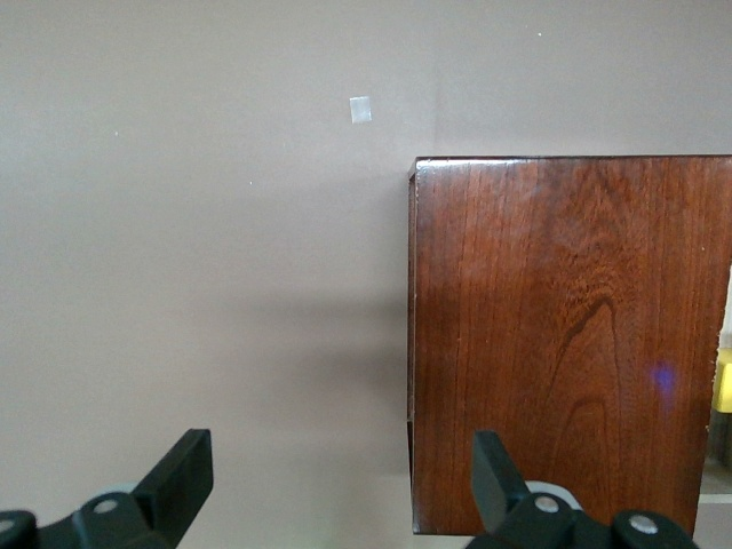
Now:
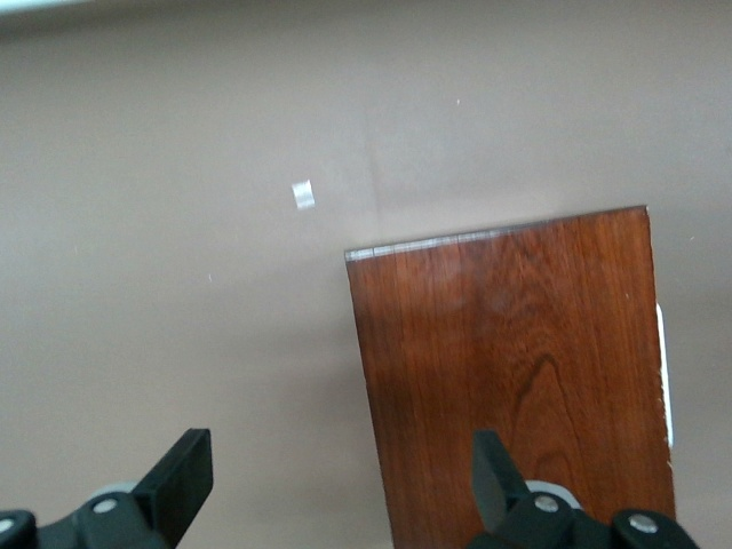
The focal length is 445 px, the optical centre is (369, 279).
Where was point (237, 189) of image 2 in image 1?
[292, 93]
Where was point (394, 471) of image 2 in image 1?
[427, 392]
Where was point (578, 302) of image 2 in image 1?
[650, 247]
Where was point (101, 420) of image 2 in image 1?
[120, 312]
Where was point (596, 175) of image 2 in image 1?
[669, 136]
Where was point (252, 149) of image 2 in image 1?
[314, 52]
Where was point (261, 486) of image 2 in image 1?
[271, 402]
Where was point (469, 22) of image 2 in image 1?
out of view
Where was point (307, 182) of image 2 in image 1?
[366, 97]
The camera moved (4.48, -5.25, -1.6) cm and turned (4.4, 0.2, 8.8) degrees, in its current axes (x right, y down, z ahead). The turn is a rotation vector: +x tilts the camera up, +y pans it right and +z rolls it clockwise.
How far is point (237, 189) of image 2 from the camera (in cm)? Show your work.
In image 1: (292, 93)
Lens distortion: small
Corrected for the turn = (292, 93) rotated by (-4.4, -0.2, -8.8) degrees = (268, 145)
Parallax in y = 145 - 189 = -44 px
Pixels from centre = 145 - 279 = -134 px
Depth = (focal length × move down - pixels from centre × move ahead) / parallax = (445 × (-5.25) - (-134) × (-1.6)) / (-44) = (-2336.25 - 214.4) / (-44) = -2550.65 / (-44) = 58.0 cm
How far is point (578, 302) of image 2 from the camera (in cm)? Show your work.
In image 1: (650, 247)
Lens distortion: small
Corrected for the turn = (650, 247) rotated by (-4.4, -0.2, -8.8) degrees = (641, 239)
Parallax in x = 641 - 578 = 63 px
Pixels from centre = 641 - 369 = 272 px
Depth = (focal length × move right - pixels from centre × move ahead) / parallax = (445 × 4.48 - 272 × (-1.6)) / 63 = (1993.6 - (-435.2)) / 63 = 2428.8 / 63 = 38.6 cm
